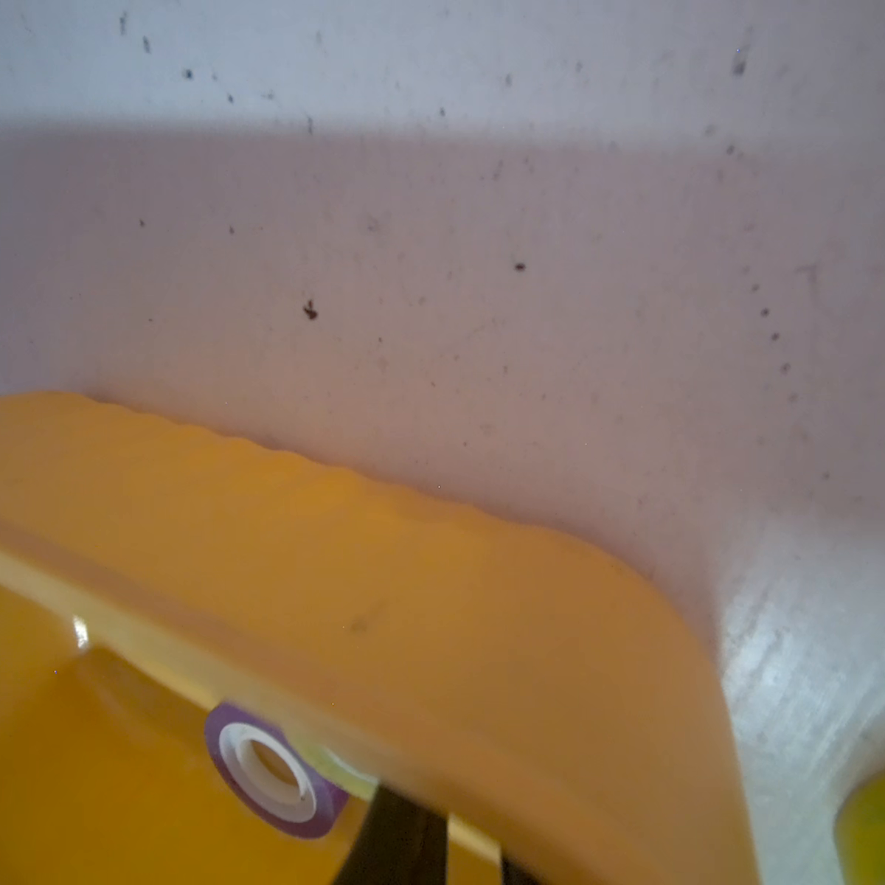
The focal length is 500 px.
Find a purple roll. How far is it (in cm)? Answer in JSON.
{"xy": [299, 806], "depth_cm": 16.7}
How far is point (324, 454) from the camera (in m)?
0.125
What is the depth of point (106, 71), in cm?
11.6
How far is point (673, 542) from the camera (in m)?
0.098
